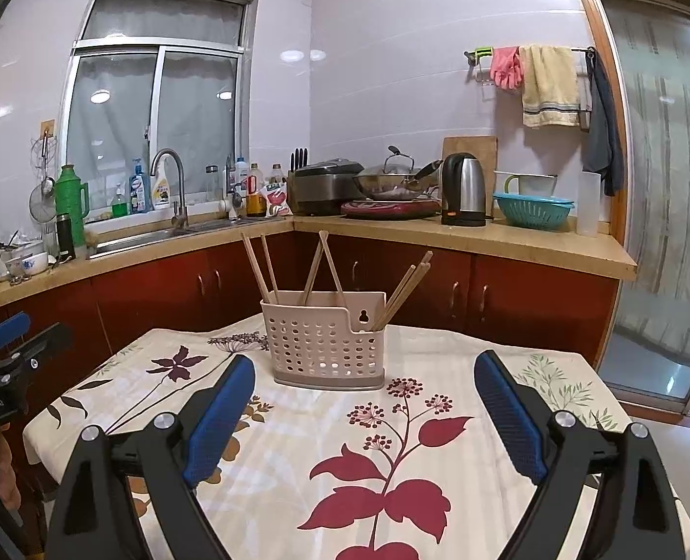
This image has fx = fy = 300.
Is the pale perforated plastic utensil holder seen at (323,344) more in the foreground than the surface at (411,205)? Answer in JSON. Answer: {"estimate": true}
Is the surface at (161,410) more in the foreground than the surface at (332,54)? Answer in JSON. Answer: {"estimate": true}
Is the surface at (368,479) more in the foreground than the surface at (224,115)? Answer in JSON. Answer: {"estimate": true}
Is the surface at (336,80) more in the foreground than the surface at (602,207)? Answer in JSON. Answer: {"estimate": false}
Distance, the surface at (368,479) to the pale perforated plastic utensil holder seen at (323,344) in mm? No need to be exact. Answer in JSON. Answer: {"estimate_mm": 207}
